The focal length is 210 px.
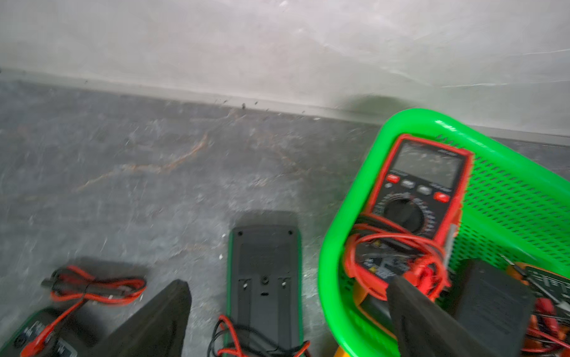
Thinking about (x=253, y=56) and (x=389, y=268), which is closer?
(x=389, y=268)

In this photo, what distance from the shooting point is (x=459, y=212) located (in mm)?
214

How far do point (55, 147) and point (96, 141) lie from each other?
2.03 inches

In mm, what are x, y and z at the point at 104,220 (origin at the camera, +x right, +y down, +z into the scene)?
(-229, 49, 274)

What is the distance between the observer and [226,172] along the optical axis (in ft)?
1.019

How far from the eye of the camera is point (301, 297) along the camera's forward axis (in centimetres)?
23.8

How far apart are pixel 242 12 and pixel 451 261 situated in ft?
1.341

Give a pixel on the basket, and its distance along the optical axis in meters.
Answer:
[330, 253], 0.189 meters

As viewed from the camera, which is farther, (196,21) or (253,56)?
(253,56)

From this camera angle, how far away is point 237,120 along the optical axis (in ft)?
1.130

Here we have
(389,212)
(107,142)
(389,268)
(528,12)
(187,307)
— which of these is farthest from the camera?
(107,142)

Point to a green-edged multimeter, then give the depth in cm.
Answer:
(265, 280), 23.6 cm

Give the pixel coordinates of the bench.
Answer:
(150, 155)

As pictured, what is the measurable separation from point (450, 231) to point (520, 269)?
0.129 m

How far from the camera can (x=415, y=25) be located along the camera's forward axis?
0.252m

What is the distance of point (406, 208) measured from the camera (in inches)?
8.21

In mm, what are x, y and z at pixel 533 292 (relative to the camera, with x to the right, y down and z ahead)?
(283, 121, 237)

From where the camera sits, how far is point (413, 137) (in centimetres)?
24.6

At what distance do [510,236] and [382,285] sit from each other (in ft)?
0.877

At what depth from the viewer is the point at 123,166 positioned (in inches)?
11.87
